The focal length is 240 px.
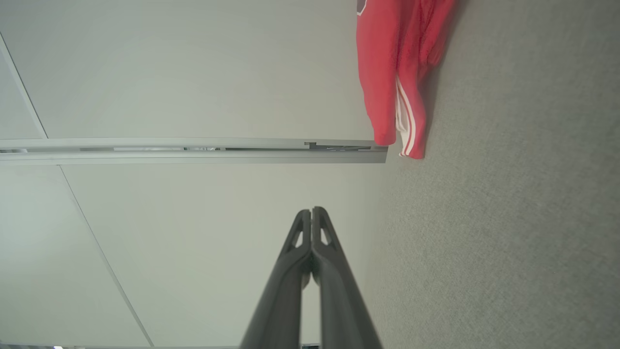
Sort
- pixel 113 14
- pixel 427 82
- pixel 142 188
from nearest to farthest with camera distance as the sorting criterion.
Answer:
pixel 427 82, pixel 113 14, pixel 142 188

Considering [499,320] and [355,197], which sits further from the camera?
[355,197]

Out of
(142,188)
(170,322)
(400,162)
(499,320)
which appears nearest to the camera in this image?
(499,320)

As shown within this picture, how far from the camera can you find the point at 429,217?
0.24 meters

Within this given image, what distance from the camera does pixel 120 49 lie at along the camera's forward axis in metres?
0.58

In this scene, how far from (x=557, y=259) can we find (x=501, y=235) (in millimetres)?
36

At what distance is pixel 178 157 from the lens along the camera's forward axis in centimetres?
71.0

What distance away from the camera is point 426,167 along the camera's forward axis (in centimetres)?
25.4

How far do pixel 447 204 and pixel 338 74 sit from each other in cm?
51.9

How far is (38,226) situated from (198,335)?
2.361ft

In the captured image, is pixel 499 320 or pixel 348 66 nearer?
pixel 499 320

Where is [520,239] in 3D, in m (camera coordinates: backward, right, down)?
(-0.146, 0.132, 0.028)

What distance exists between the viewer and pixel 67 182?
732 millimetres

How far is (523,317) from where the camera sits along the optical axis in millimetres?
141

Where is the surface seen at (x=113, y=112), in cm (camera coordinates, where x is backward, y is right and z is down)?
(-65.3, -54.7, -22.9)

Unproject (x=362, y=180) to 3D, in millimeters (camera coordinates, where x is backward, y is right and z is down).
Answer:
(-747, 164, -44)

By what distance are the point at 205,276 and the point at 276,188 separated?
0.46m

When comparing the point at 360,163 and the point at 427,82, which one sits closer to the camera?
the point at 427,82

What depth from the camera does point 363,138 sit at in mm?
695

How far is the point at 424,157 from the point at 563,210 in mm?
145

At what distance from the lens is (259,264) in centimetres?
87.6

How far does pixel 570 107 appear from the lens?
11.8 cm

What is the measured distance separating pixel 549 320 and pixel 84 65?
95.1 centimetres
